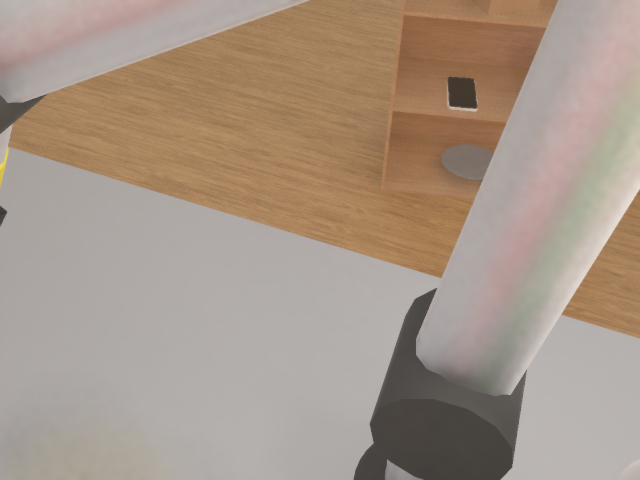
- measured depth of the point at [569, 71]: 0.272 m
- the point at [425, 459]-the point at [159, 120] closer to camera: the point at [425, 459]
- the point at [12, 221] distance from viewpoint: 0.792 m
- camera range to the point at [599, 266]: 1.822 m
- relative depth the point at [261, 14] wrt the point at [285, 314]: -0.395 m
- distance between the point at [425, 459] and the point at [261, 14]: 0.272 m
